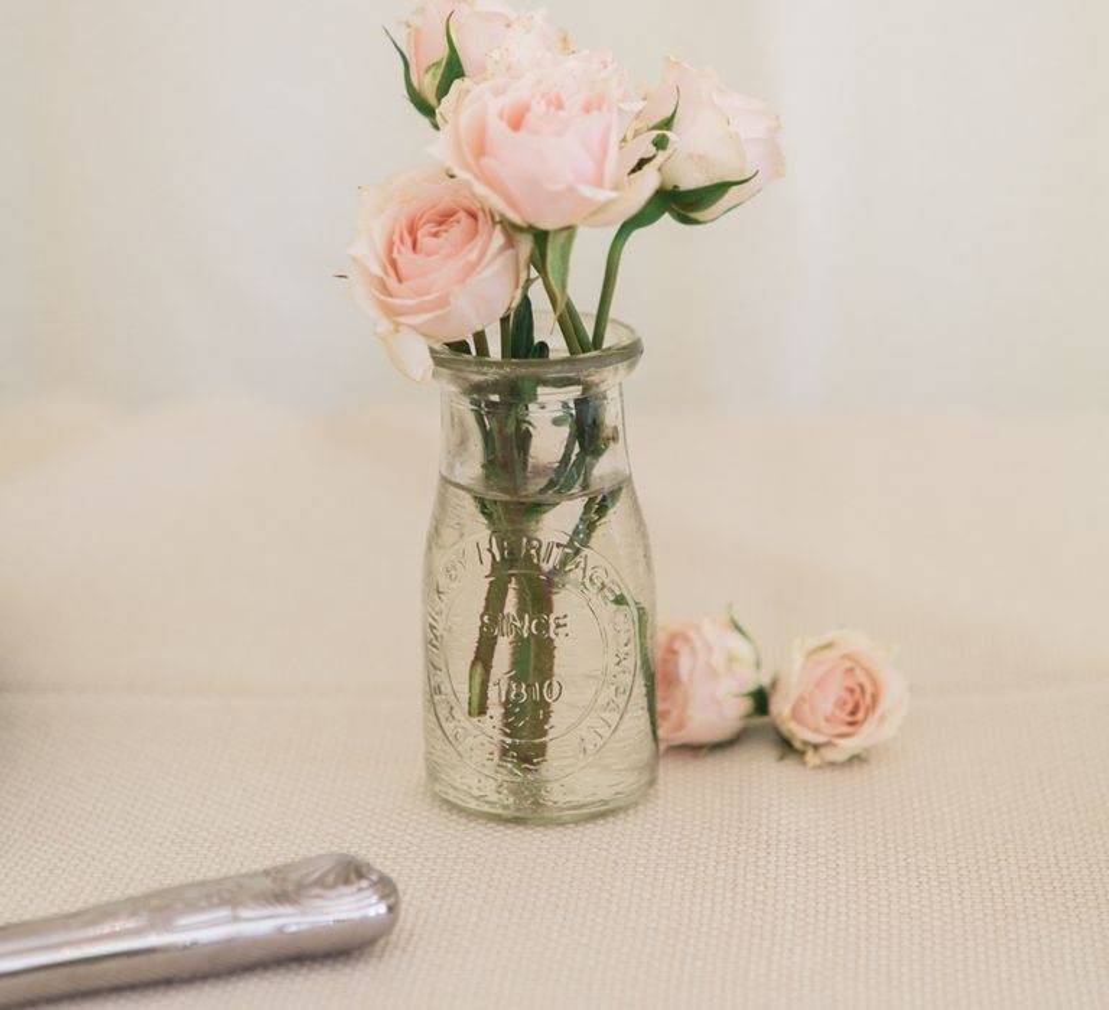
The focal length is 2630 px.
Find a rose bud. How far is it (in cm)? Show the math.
Pixel: (432, 264)
Edges: (426, 169), (429, 377)
Size in the image = sqrt((429 - 426)^2 + (377 - 169)^2) = 208 px
Physical size ≈ 4.6 cm
Distance = focal length * physical size / size in the image = 2630 * 4.6 / 208 = 58.2 cm
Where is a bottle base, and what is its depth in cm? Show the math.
Pixel: (539, 804)
Edges: (438, 798), (643, 798)
Size in the image = 643 - 438 = 205 px
Physical size ≈ 5.1 cm
Distance = focal length * physical size / size in the image = 2630 * 5.1 / 205 = 65.4 cm
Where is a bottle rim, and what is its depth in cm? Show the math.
Pixel: (546, 367)
Edges: (435, 368), (641, 347)
Size in the image = sqrt((641 - 435)^2 + (368 - 347)^2) = 207 px
Physical size ≈ 4.8 cm
Distance = focal length * physical size / size in the image = 2630 * 4.8 / 207 = 61.0 cm
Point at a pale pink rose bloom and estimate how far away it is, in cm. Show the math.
Pixel: (552, 143)
Edges: (439, 120), (656, 163)
Size in the image = sqrt((656 - 439)^2 + (163 - 120)^2) = 221 px
Physical size ≈ 4.8 cm
Distance = focal length * physical size / size in the image = 2630 * 4.8 / 221 = 57.1 cm
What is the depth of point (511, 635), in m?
0.64
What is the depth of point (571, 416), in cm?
62.5
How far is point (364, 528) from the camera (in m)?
0.88
